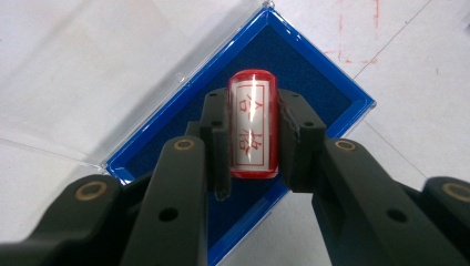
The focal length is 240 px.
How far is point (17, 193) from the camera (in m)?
0.152
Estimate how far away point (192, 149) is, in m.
0.079
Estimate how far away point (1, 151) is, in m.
0.154
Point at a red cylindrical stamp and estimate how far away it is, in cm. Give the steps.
Position in the image: (253, 82)
Edges: (253, 70), (253, 177)
Size in the image = 177 - 70 = 107 px
True size ≈ 4.7 cm
Distance = focal length · true size / size in the image = 240 · 4.7 / 107 = 10.5 cm
